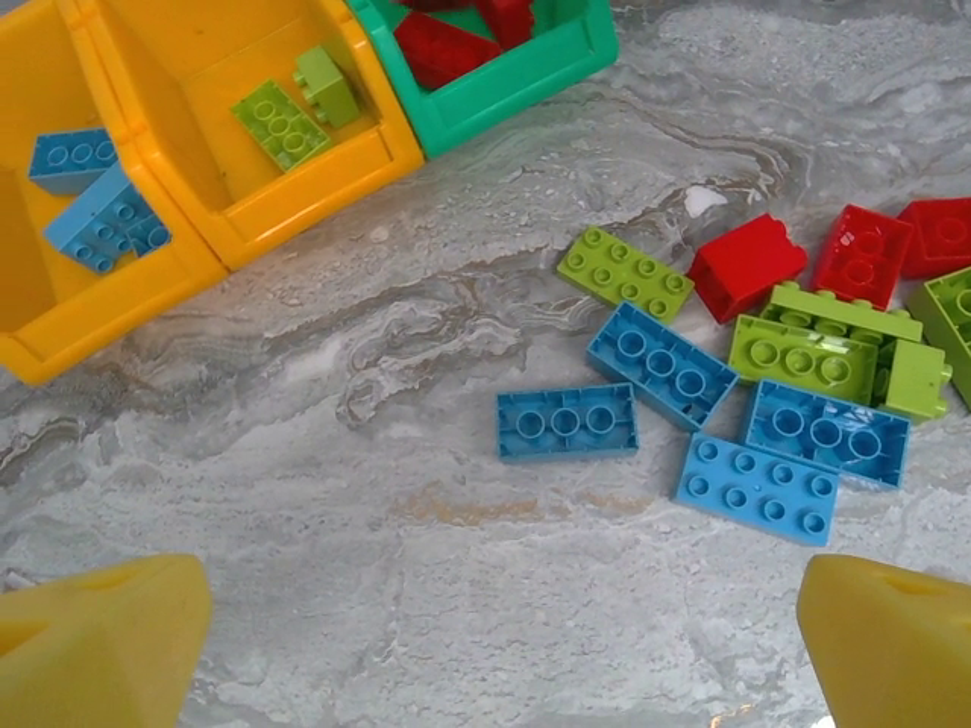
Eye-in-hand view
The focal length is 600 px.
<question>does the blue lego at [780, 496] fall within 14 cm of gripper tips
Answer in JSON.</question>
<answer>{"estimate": false}</answer>
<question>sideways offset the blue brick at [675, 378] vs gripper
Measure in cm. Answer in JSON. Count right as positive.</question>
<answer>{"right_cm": 8.1}</answer>
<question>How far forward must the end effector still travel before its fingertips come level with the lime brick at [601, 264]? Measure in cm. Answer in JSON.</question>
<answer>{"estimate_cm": 23.2}</answer>
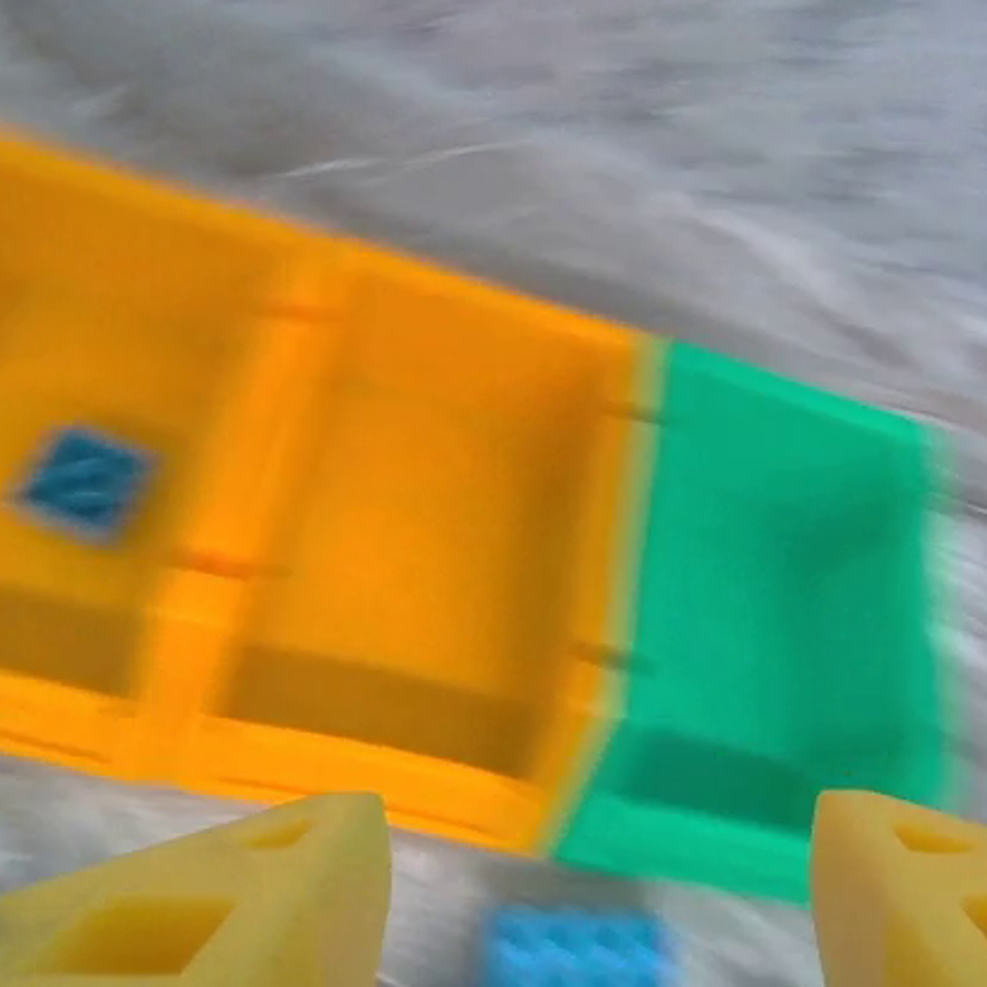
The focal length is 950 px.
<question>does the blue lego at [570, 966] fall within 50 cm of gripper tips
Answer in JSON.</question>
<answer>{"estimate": true}</answer>
